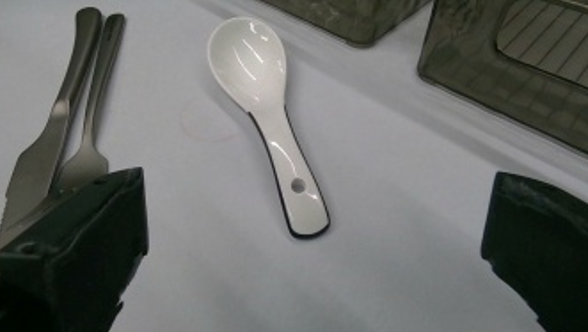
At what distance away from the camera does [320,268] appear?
14.9 centimetres

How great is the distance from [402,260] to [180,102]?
13.9cm

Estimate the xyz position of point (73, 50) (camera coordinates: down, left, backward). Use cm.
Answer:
(-7.4, 14.0, -23.6)

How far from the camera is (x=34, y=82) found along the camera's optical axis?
222 millimetres

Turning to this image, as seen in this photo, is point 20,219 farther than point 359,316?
Yes

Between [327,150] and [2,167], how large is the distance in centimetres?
16.0

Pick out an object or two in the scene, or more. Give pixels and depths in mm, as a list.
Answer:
- white ceramic spoon (249,57): 213 mm

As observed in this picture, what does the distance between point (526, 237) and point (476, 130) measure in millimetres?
130

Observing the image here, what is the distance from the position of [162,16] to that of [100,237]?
23.9 cm

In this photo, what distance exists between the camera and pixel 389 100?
20.7cm

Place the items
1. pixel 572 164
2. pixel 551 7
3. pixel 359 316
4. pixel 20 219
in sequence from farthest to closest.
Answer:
pixel 551 7
pixel 572 164
pixel 20 219
pixel 359 316

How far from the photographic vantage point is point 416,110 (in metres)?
0.20

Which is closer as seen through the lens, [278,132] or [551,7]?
[278,132]

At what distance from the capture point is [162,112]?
20.4 cm

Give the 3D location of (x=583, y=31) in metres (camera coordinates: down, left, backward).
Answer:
(-0.083, -0.178, -0.243)

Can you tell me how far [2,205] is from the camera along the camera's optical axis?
6.63 inches

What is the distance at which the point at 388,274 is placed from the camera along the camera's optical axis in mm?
148

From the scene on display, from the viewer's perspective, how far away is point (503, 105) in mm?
195
